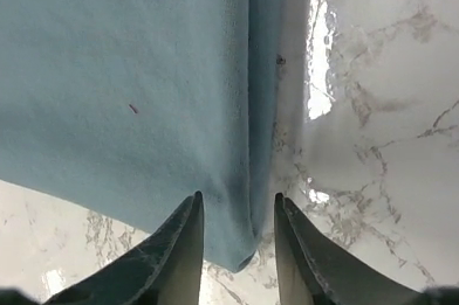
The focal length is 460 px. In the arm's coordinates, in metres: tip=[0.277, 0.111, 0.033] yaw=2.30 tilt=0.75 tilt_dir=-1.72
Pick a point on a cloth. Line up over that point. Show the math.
Cloth: pixel (77, 14)
Where the gripper would land: (268, 186)
Offset right in the picture ≈ -0.085 m
Offset up in the picture ≈ 0.060 m
Picture right, in the arm's axes = (cos(yaw), sin(yaw)) = (cos(2.30), sin(2.30)) = (-0.666, 0.746)
Picture up, in the arm's axes = (-sin(yaw), cos(yaw)) = (-0.746, -0.666)
Move = offset right · picture right + offset up · picture up = -0.085 · (-0.666, 0.746) + 0.060 · (-0.746, -0.666) = (0.012, -0.103) m
New position = tip + move = (0.277, 0.111) + (0.012, -0.103) = (0.289, 0.008) m
Distance to move = √(0.012² + (-0.103)²) = 0.104 m
Lined up already (within 0.02 m)? 0.104 ≥ 0.02, so no
